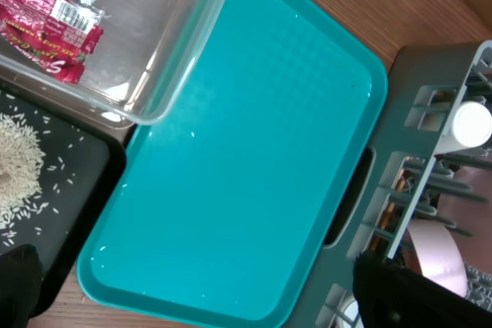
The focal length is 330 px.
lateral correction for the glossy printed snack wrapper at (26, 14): left
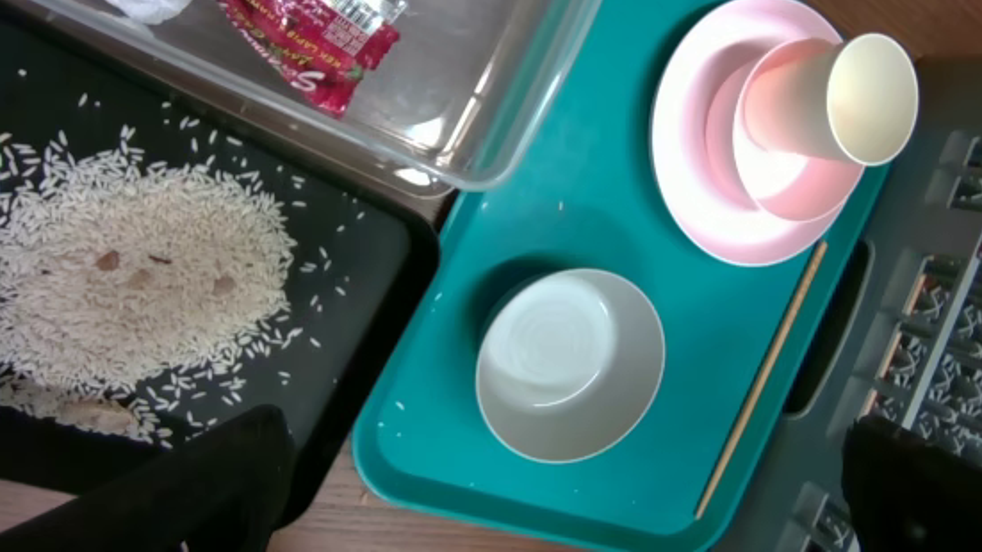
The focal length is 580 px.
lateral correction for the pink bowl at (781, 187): right
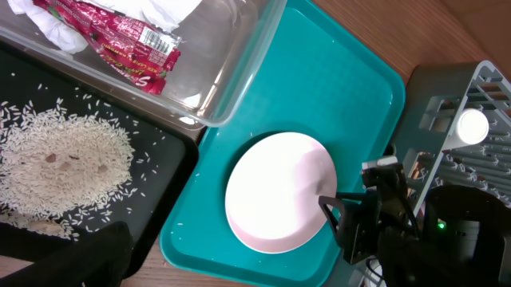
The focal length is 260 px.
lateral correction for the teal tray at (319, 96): right
